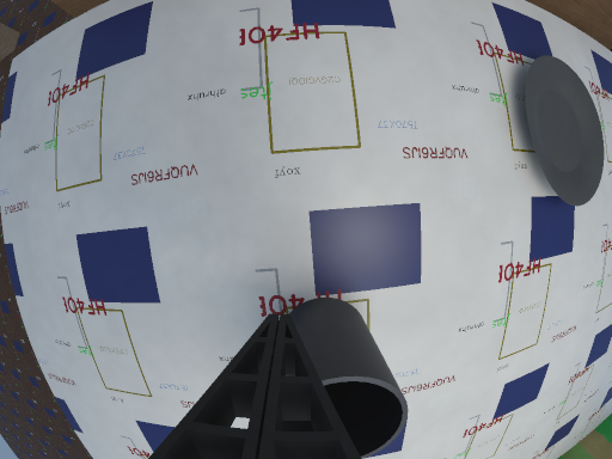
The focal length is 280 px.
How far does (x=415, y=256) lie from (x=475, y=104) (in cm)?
14.5

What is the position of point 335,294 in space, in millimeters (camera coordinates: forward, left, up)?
(210, -23, -51)

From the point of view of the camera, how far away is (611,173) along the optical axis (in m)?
0.21

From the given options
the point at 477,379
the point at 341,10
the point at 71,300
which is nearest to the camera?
the point at 341,10

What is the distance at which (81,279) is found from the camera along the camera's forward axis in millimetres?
202

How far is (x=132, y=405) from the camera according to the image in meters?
0.22

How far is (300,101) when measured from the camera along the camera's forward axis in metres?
0.19

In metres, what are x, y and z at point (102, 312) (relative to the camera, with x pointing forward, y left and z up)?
(0.207, 0.195, -0.079)

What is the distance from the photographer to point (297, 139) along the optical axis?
19.5 cm

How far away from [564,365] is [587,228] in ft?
0.66

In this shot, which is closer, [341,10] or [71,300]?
[341,10]

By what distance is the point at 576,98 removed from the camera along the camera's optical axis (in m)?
0.18

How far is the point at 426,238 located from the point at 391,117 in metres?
0.10

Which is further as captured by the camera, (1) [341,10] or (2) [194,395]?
(2) [194,395]

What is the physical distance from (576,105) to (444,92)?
0.664 ft

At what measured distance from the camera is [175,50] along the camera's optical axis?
0.18 m

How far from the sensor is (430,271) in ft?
0.69
